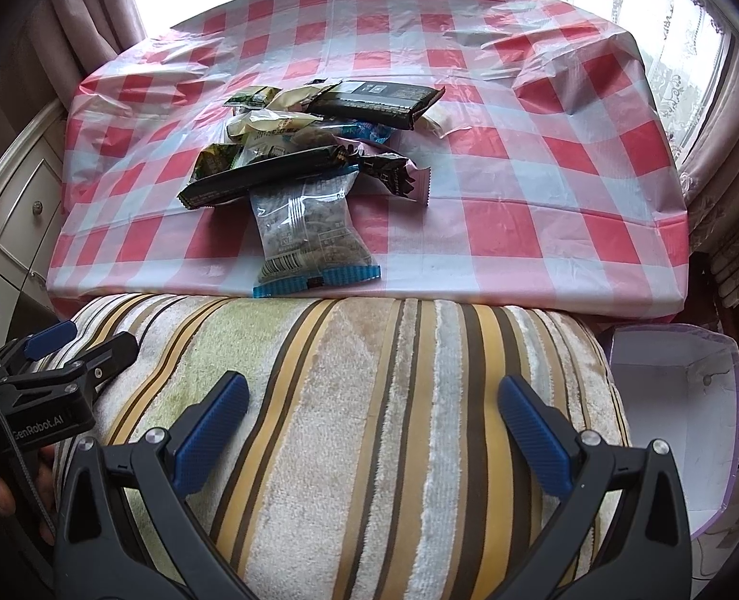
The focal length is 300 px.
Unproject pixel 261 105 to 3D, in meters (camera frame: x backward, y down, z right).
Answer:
(-0.253, -0.209, -0.117)

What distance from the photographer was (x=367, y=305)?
0.497ft

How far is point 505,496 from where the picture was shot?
0.076 m

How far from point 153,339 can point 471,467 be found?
0.165 m

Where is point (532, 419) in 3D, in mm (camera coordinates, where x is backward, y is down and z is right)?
(-80, 40, 53)

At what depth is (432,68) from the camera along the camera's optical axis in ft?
1.042

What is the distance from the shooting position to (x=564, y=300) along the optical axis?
0.548 ft

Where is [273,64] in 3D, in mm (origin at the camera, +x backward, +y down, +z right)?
(-368, -405, -167)

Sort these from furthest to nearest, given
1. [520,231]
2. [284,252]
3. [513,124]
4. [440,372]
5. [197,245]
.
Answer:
[513,124] → [197,245] → [520,231] → [284,252] → [440,372]

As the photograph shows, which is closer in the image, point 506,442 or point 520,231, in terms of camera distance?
point 506,442

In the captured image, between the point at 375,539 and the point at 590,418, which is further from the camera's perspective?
the point at 590,418

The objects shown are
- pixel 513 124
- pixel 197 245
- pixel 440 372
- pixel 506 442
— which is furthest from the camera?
pixel 513 124

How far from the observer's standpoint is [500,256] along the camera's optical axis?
0.614ft

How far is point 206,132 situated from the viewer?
0.301m

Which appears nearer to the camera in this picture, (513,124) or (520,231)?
(520,231)

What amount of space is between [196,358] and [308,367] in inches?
2.25

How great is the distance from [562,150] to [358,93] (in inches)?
8.74

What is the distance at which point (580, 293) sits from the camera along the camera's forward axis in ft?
0.547

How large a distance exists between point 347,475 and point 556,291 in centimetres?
16.9

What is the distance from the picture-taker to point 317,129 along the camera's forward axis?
0.222 m

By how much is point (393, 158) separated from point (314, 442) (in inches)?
7.01

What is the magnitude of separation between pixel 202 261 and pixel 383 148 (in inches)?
6.68

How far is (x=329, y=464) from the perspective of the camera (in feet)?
0.282
